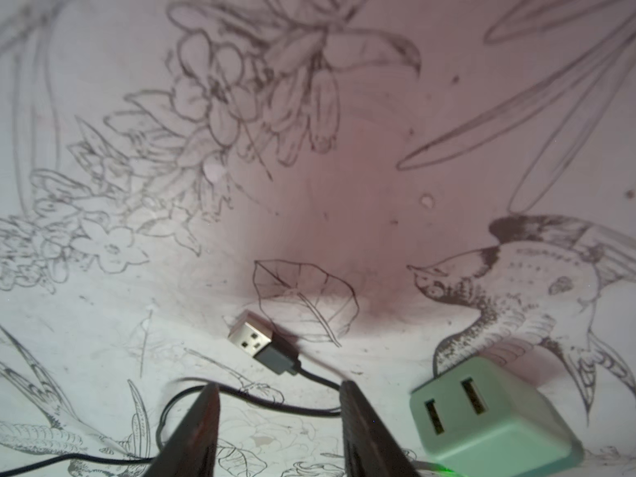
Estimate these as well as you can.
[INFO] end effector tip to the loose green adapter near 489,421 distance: 3.0 inches
